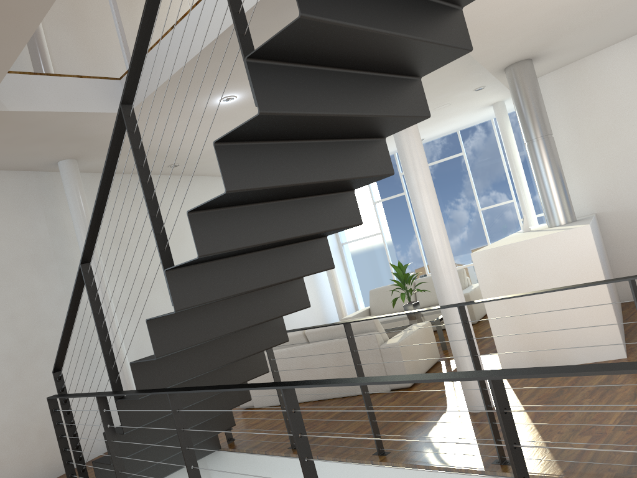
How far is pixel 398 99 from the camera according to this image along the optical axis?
2105mm

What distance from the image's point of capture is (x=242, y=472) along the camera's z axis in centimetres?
363

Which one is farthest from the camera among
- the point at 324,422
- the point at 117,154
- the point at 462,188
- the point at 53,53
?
the point at 462,188

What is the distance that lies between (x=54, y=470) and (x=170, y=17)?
336cm

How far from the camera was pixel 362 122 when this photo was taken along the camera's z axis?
202cm

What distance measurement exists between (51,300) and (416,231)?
548 cm

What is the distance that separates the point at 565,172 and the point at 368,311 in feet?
9.53

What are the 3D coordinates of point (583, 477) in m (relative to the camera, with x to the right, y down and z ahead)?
(1.00, 0.84, 2.08)

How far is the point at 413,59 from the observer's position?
1998 mm

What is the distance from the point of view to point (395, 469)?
2696 millimetres

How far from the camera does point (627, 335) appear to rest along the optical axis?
3853 mm

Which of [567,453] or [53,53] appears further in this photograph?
[53,53]

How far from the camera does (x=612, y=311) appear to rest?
11.1 ft

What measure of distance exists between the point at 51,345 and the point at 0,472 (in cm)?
96

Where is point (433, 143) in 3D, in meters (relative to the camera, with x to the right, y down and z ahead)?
(1.72, -1.64, 8.24)

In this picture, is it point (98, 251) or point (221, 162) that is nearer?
point (221, 162)

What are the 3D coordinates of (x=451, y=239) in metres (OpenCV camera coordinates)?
(2.00, -0.20, 8.26)

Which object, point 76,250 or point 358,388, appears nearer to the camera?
point 358,388

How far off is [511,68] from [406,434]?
306 cm

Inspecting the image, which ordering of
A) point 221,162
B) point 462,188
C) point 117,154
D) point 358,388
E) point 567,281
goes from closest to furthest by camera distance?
1. point 221,162
2. point 117,154
3. point 567,281
4. point 358,388
5. point 462,188

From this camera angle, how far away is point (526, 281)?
359 cm

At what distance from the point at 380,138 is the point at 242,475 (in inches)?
96.5

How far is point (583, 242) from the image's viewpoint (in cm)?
341
